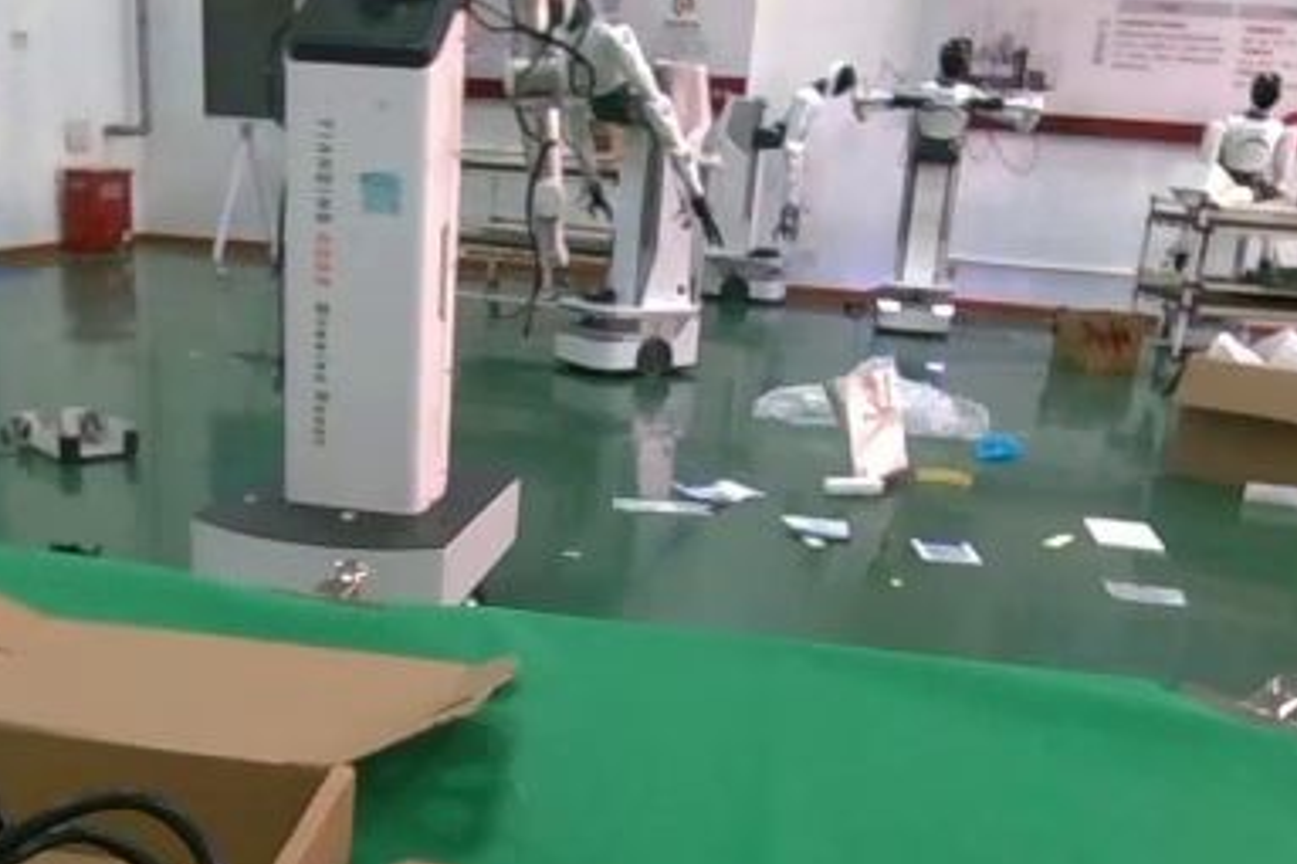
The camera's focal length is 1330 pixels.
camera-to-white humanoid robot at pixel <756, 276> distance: 6660 millimeters
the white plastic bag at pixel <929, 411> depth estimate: 5038 millimeters
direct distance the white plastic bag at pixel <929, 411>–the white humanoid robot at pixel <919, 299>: 1784 millimeters
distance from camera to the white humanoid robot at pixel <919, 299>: 6601 millimeters
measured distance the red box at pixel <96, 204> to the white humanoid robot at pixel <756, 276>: 3353 millimeters
